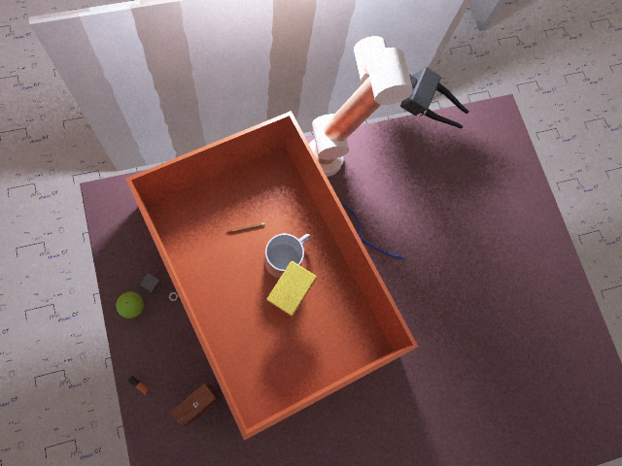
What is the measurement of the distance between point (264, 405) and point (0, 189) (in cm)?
142.9

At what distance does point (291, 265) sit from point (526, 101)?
5.415 ft

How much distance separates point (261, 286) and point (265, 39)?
72.6cm

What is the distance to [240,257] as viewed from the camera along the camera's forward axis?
1348mm

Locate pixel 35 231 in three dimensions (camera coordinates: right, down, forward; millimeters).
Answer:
(-1007, -5, 2030)

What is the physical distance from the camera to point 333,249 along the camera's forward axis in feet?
4.520

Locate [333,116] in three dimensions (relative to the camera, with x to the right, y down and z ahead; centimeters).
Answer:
(5.2, -26.4, 125.3)

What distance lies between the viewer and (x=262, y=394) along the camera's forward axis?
1.264m

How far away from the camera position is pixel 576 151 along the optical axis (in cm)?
235.7

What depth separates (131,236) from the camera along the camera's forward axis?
1.338m

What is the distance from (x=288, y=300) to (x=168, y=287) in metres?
0.302

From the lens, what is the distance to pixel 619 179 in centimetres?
234.1

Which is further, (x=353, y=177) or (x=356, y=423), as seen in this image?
(x=353, y=177)

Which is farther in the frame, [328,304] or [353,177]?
[353,177]

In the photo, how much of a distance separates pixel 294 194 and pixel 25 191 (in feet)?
3.993

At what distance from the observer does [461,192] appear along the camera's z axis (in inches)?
57.46

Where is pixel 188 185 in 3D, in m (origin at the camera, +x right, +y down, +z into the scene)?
(-0.304, -0.117, 1.376)

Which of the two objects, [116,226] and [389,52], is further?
[116,226]

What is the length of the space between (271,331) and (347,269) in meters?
0.239

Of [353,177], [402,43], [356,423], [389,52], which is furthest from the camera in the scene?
[402,43]

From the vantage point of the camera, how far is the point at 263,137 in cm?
132.6

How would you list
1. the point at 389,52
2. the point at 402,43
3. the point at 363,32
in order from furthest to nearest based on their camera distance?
the point at 402,43
the point at 363,32
the point at 389,52

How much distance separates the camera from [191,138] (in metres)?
2.033
